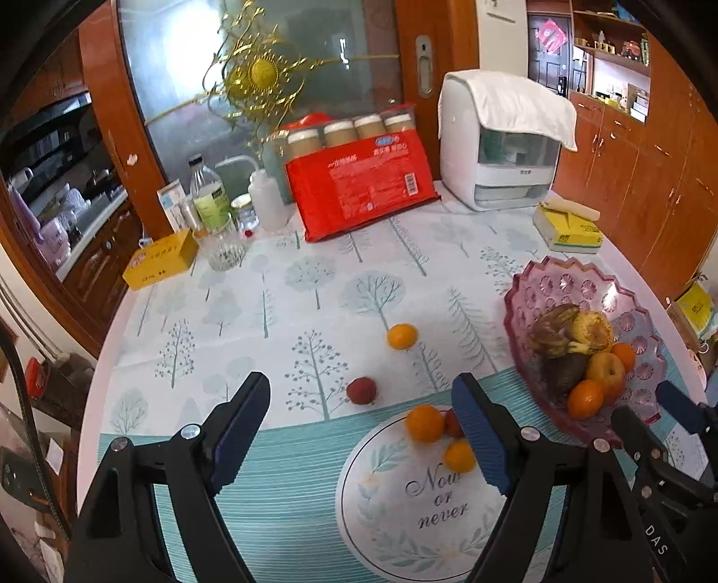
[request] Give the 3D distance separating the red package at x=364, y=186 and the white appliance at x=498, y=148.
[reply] About 27.3 cm.
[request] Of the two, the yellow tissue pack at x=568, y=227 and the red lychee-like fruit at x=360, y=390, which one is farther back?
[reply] The yellow tissue pack.
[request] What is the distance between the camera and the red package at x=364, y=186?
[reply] About 45.8 cm.
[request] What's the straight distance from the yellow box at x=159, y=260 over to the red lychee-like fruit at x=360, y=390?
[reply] About 49.3 cm.
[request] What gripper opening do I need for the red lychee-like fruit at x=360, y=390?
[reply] About 3.3 cm.
